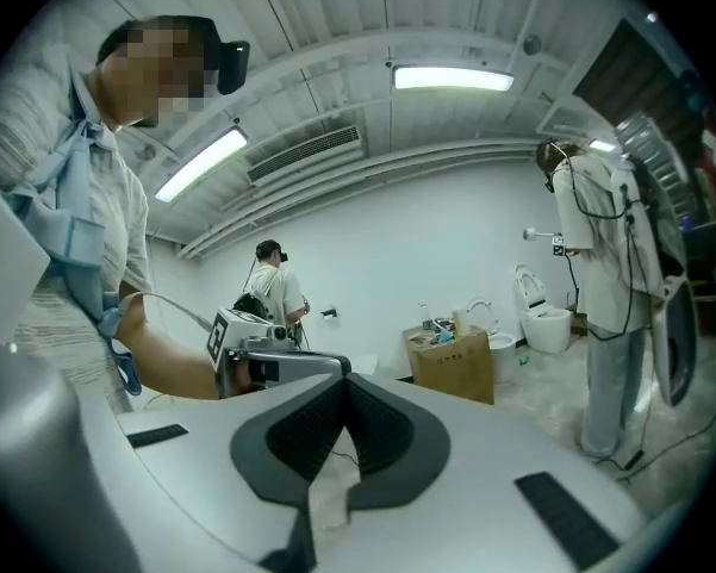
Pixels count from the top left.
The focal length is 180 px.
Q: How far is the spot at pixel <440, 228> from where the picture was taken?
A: I'd say 214.3 cm.
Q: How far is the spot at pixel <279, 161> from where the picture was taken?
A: I'd say 157.2 cm.
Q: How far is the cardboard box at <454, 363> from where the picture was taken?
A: I'd say 124.2 cm.
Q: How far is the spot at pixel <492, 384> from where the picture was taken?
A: I'd say 119.9 cm.
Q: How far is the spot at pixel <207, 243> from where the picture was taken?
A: I'd say 214.7 cm.
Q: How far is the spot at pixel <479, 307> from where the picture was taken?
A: I'd say 183.6 cm.
